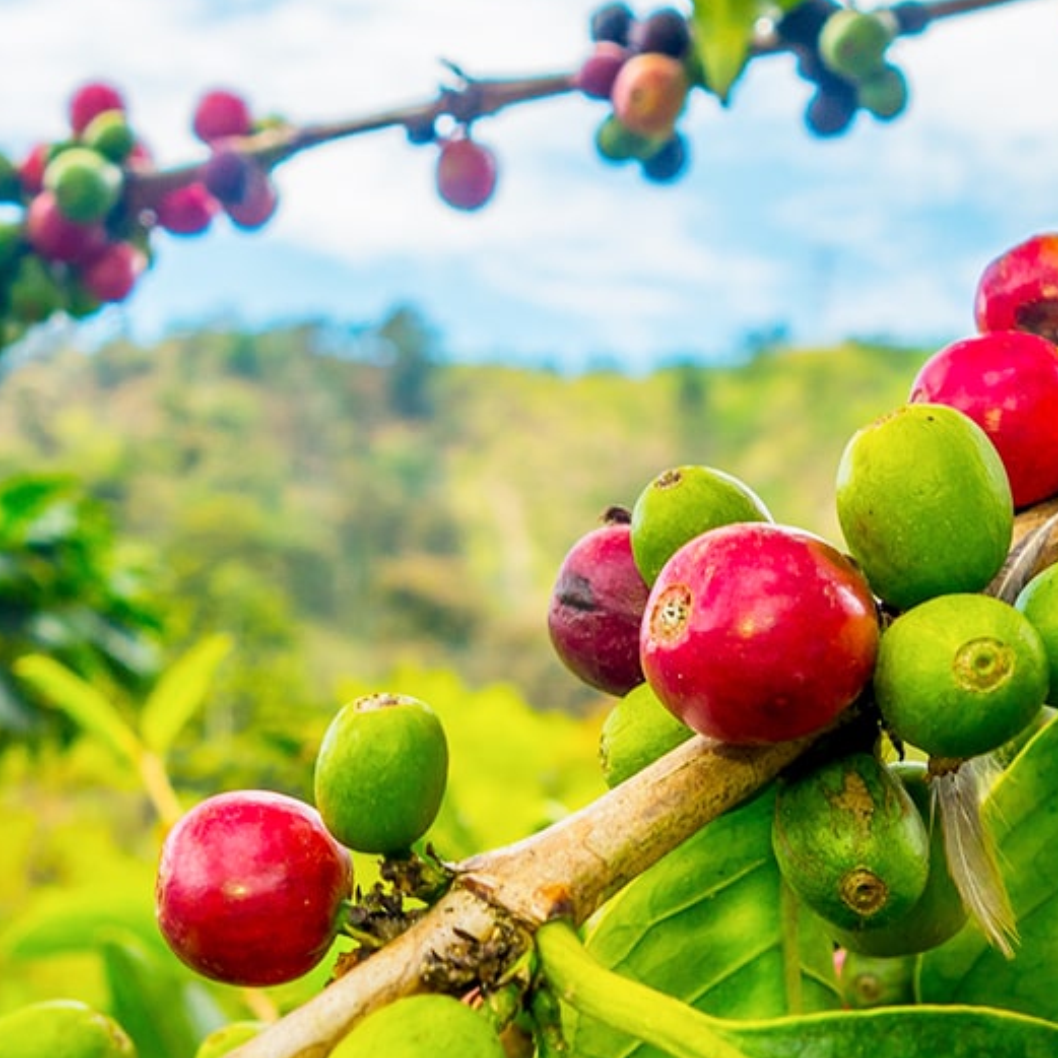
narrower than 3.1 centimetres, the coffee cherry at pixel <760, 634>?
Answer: Yes
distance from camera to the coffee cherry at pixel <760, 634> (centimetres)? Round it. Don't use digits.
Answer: Thirteen centimetres
